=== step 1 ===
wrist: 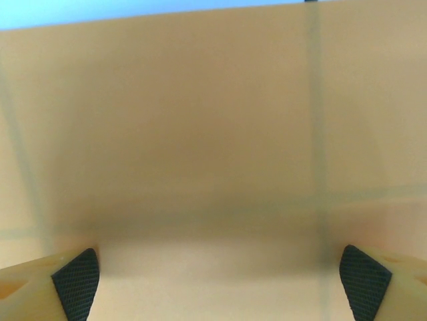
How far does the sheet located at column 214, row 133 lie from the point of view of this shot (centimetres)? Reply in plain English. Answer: Its depth is about 9 cm.
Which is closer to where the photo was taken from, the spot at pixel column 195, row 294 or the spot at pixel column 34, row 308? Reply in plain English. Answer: The spot at pixel column 34, row 308 is closer.
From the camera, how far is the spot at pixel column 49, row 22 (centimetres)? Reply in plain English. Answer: 8 cm, roughly.
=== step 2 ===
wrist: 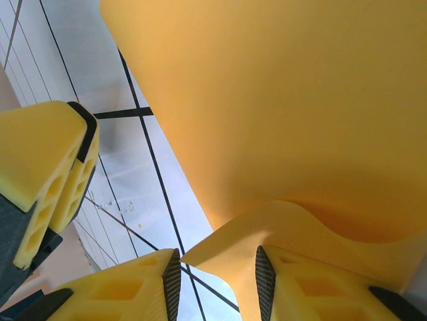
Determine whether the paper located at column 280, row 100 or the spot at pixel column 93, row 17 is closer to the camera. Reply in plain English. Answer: The paper located at column 280, row 100, it seems.
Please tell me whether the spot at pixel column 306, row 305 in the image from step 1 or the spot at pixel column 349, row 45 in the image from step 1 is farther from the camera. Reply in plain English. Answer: Probably the spot at pixel column 306, row 305 in the image from step 1.
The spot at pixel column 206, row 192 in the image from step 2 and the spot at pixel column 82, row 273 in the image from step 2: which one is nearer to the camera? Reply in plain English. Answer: The spot at pixel column 206, row 192 in the image from step 2 sits closer.
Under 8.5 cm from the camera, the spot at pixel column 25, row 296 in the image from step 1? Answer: Yes
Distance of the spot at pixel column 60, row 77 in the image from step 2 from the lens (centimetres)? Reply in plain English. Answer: The depth is 21 cm.
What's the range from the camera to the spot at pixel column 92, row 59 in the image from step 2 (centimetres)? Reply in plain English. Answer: Estimated at 15 cm.
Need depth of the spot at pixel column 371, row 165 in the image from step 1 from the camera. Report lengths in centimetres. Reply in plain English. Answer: The depth is 9 cm.
